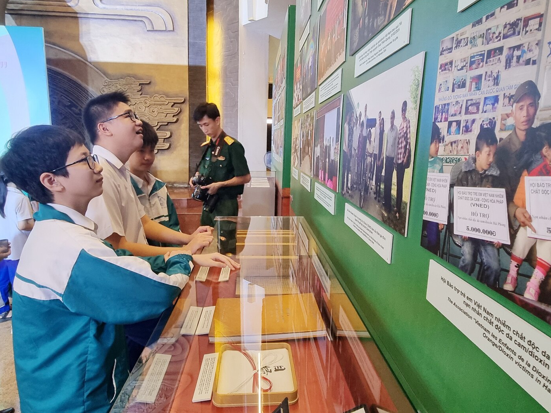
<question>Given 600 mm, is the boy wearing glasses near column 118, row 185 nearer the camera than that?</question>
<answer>No.</answer>
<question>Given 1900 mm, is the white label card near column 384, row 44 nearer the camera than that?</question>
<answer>Yes.</answer>
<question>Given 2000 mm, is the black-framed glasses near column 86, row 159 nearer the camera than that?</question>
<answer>Yes.</answer>
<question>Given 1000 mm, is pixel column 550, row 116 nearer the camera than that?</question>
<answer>Yes.</answer>
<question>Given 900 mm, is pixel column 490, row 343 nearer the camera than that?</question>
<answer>Yes.</answer>
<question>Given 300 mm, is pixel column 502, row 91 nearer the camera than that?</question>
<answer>No.</answer>
